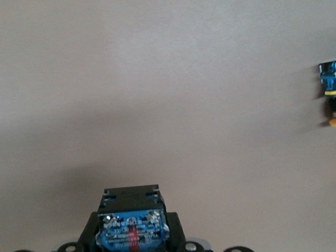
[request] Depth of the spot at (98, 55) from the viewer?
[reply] approx. 11.8 in
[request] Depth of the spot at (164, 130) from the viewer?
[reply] approx. 12.7 in
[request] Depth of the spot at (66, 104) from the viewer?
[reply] approx. 12.0 in
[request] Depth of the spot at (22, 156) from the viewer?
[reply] approx. 12.3 in
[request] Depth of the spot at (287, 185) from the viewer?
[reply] approx. 13.7 in
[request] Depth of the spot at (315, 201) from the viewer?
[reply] approx. 14.1 in
